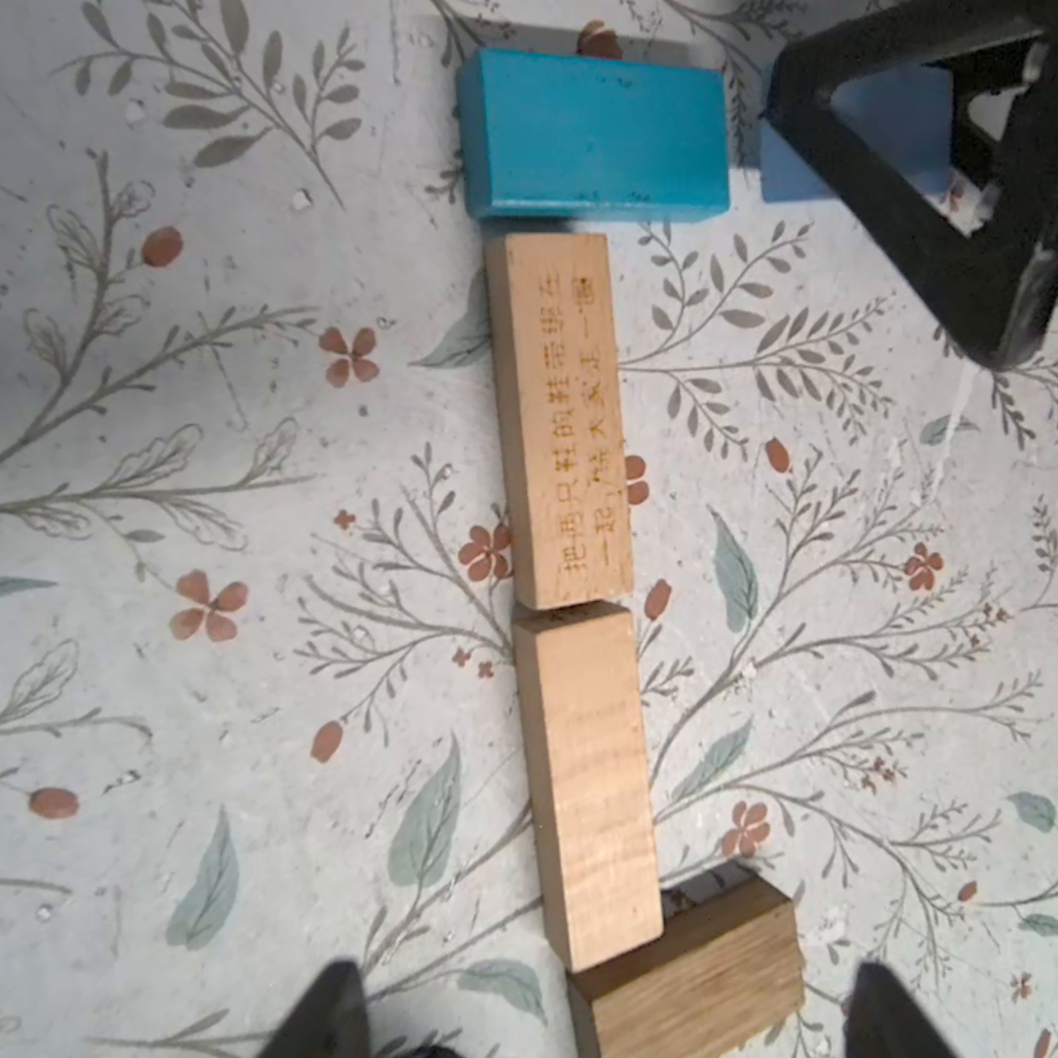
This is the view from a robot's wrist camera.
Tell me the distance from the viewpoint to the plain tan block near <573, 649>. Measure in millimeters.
About 197 millimetres.

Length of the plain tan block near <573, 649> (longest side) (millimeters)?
About 76 millimetres.

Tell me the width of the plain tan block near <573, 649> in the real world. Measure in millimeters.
About 27 millimetres.

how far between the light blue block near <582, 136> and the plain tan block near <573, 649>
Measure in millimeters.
About 102 millimetres.

